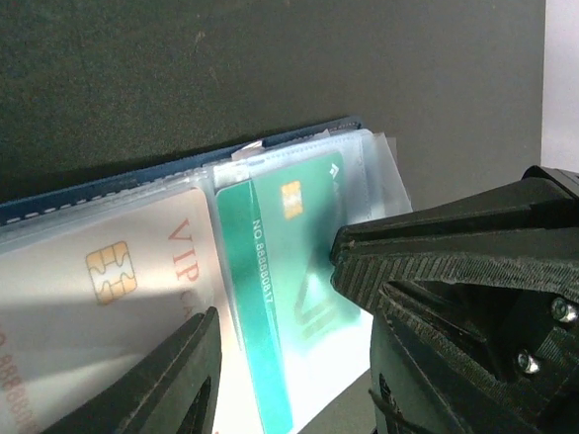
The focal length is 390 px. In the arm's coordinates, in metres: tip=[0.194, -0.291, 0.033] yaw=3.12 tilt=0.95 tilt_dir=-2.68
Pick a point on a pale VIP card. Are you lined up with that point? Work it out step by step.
Pale VIP card: pixel (73, 305)
Where the gripper would land if lowered vertically: (243, 316)
Offset right in the image ~ -0.044 m
Offset up in the image ~ 0.014 m
Image right, in the arm's axes = (cos(yaw), sin(yaw)) = (cos(3.12), sin(3.12)) = (-1.000, 0.022)
Image up, in the arm's axes = (-sin(yaw), cos(yaw)) = (-0.022, -1.000)
Move = offset right * image right + offset up * image up = -0.044 * (-1.000, 0.022) + 0.014 * (-0.022, -1.000) = (0.044, -0.015) m
Target = tip + move = (0.194, -0.291) + (0.044, -0.015) = (0.238, -0.306) m
Length of the move = sqrt(0.044**2 + (-0.015)**2) = 0.046 m
Lined up (within 0.02 m)? 0.046 >= 0.02, so no
